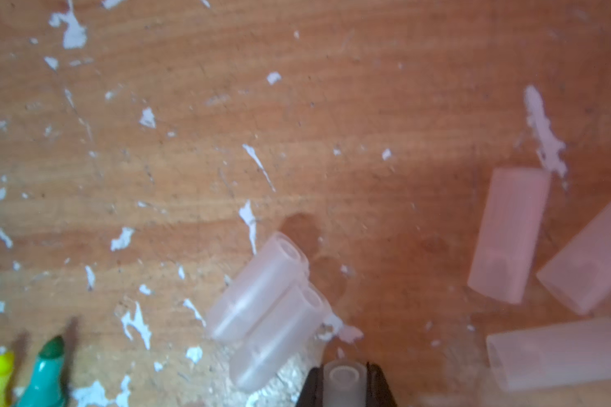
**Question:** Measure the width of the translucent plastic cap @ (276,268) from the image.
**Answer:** Something like 0.015 meters.

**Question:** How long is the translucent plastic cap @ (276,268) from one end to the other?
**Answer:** 0.042 meters.

